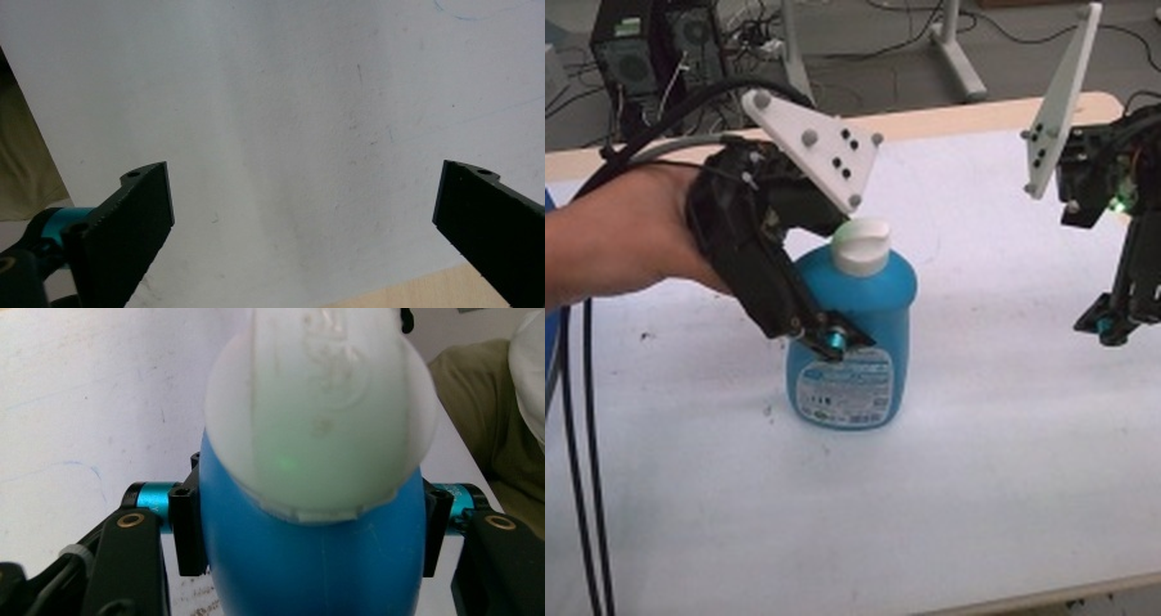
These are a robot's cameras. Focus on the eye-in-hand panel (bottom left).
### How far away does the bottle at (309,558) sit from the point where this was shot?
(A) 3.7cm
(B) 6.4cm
(B) 6.4cm

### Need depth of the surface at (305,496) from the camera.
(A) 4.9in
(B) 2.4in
(B) 2.4in

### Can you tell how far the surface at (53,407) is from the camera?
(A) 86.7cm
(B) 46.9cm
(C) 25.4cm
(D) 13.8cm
(C) 25.4cm

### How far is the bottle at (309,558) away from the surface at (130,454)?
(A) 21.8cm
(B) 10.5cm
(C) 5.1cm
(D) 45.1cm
(A) 21.8cm

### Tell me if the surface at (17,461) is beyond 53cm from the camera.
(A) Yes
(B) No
(B) No

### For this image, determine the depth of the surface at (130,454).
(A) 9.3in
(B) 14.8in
(A) 9.3in

